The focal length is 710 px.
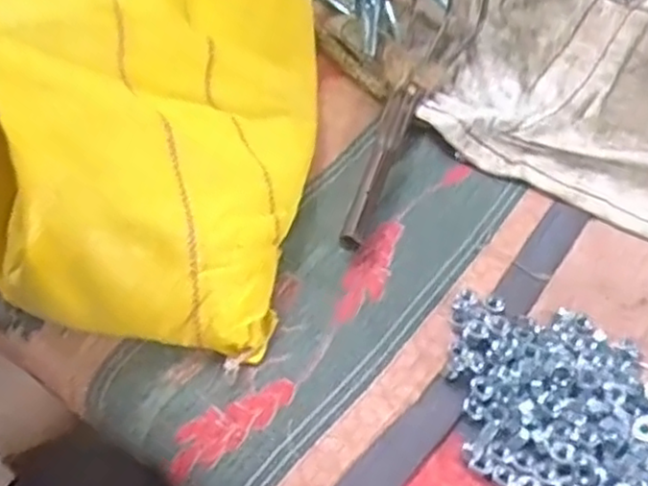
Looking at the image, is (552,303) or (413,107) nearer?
(552,303)

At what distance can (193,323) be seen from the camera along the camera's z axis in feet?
1.435

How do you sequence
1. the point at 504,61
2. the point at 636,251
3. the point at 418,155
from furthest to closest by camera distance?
1. the point at 504,61
2. the point at 418,155
3. the point at 636,251

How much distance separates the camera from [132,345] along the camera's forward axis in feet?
1.481

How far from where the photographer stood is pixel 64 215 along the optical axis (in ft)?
1.341

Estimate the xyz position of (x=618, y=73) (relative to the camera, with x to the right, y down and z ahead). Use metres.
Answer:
(0.254, -0.146, 0.610)

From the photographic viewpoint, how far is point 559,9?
0.672 m

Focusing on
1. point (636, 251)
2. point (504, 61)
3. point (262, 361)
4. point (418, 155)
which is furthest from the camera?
point (504, 61)

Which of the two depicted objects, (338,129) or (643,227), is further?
(338,129)

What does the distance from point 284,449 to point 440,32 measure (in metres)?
0.417

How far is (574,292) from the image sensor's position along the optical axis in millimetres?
488

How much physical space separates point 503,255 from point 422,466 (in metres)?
0.170

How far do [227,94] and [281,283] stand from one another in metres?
0.147

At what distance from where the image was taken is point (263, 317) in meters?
0.457

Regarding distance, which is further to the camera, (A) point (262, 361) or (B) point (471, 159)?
(B) point (471, 159)

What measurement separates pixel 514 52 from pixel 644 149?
151 millimetres

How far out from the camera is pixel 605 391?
0.424m

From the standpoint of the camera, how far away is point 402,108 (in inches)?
22.68

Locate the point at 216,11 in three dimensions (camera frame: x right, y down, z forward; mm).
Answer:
(-83, -179, 547)

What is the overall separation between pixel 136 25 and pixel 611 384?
38.5 cm

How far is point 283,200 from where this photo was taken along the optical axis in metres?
0.497

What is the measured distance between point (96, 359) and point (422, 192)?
265mm

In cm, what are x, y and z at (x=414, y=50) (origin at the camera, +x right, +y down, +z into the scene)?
(7.9, -16.8, 61.8)
